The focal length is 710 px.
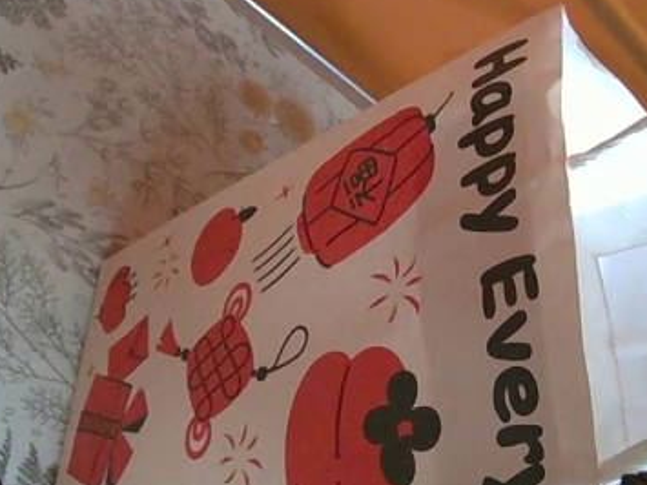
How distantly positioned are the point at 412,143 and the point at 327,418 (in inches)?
3.53

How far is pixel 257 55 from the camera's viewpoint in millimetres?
533

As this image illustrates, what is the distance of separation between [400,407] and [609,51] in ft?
1.65

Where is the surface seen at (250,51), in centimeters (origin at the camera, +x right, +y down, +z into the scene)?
(-5.4, -14.1, 53.0)

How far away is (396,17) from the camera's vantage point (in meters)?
0.59

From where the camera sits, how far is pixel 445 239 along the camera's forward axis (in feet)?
0.66

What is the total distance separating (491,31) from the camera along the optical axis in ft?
1.94

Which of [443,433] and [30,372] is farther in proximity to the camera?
[30,372]

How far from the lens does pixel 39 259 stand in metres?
0.36

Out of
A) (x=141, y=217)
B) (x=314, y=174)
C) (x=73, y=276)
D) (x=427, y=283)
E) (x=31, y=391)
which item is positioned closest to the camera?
(x=427, y=283)

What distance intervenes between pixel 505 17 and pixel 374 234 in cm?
41.6

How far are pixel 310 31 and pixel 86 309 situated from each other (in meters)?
0.34

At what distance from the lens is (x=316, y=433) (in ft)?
0.69

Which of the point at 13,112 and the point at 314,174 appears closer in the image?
the point at 314,174

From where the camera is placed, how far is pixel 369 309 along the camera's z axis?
0.700ft

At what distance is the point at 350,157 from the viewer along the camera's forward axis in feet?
0.82

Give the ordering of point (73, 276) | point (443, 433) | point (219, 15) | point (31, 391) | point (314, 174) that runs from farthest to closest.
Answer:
point (219, 15), point (73, 276), point (31, 391), point (314, 174), point (443, 433)

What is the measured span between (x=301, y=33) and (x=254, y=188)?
0.34 meters

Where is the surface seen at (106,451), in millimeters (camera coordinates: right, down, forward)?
(-91, 87, 292)

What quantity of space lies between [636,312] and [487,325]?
131 millimetres

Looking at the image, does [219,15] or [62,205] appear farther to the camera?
[219,15]

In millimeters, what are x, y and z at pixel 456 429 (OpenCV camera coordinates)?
(32, 46, 174)

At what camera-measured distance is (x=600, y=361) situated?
28.2cm
